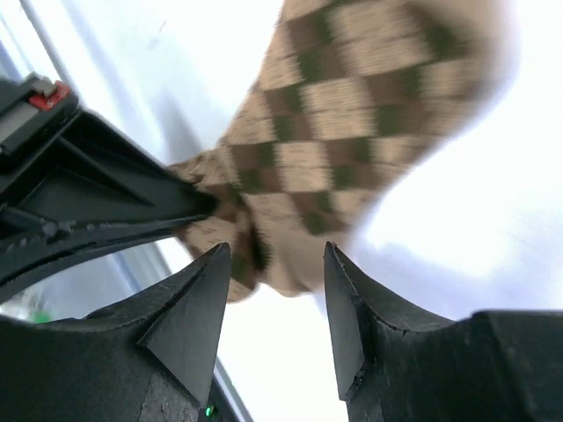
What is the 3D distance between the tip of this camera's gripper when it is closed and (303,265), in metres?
0.042

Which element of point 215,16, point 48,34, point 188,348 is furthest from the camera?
point 48,34

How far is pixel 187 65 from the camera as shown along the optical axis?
0.615 ft

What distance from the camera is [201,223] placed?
0.185 meters

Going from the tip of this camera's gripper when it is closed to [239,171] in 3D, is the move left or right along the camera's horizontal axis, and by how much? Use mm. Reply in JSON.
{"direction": "left", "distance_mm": 20}

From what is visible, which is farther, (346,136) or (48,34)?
(48,34)

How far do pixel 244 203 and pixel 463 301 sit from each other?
117 millimetres

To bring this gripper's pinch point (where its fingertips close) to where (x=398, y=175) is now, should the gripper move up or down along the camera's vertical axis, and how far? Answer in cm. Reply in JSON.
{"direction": "up", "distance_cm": 3.3}

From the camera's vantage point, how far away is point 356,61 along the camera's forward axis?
5.10 inches

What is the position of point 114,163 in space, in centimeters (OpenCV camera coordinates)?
(-8.7, -2.3, 17.2)

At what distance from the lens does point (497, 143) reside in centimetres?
12.1

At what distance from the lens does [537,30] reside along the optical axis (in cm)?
10.2

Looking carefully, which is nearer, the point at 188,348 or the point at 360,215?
the point at 188,348

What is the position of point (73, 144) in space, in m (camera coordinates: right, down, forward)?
(-0.101, -0.030, 0.161)

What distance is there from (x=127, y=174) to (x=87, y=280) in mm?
341

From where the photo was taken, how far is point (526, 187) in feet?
0.398

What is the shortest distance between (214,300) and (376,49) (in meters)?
0.106

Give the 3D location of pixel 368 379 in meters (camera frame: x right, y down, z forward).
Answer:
(0.016, 0.034, 0.068)

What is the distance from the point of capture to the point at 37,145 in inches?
5.46

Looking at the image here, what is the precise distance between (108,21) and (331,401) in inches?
11.56

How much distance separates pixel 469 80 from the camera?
11.6 centimetres

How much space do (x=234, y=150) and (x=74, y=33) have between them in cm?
16.0

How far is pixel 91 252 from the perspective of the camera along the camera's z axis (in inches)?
6.29

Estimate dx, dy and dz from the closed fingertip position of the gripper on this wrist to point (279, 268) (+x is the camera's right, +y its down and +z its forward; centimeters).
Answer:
(0.0, 1.4, 4.2)

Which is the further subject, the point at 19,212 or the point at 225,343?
the point at 225,343

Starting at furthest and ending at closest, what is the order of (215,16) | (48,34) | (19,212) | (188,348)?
(48,34) > (215,16) > (19,212) > (188,348)

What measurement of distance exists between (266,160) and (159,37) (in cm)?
9.6
